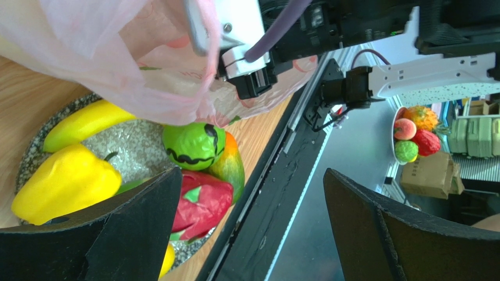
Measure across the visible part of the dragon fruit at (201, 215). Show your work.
Actual size ≈ 8.3 cm
Opposite edges: (197, 238), (209, 175)
Size in the image = √((209 − 197)² + (238 − 175)²) = 64 px
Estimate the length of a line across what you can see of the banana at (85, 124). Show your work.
Actual size ≈ 3.1 cm
Opposite edges: (79, 109), (90, 136)
Size in the image = √((90 − 79)² + (136 − 109)²) = 29 px
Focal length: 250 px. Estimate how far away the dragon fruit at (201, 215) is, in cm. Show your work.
Depth = focal length × actual size ÷ size in the image = 250 × 8.3 ÷ 64 = 32.4 cm
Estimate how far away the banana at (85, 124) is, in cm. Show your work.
Depth = focal length × actual size ÷ size in the image = 250 × 3.1 ÷ 29 = 26.7 cm
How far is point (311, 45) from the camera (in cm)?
22.0
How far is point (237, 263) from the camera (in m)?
0.476
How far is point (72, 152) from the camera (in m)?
0.252
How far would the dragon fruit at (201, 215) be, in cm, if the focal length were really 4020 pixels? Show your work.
Depth = focal length × actual size ÷ size in the image = 4020 × 8.3 ÷ 64 = 521.3 cm
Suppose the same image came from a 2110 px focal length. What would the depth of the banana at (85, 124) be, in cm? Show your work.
Depth = focal length × actual size ÷ size in the image = 2110 × 3.1 ÷ 29 = 225.6 cm
